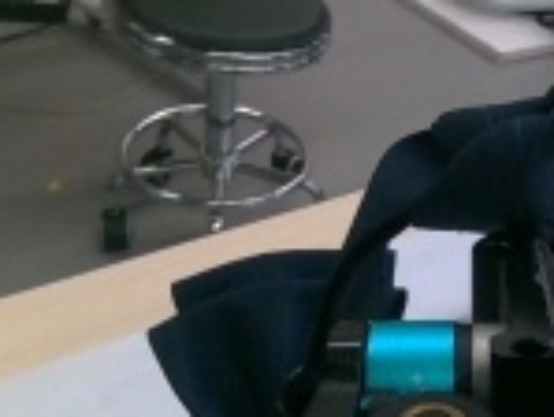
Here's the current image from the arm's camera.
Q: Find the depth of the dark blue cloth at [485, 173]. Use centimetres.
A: 11.3 centimetres
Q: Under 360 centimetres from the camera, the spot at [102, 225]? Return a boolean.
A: true
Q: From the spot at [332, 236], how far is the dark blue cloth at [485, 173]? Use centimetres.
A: 36.1 centimetres
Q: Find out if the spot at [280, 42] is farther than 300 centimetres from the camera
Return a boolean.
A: false
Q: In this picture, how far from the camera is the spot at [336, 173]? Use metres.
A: 1.682 metres
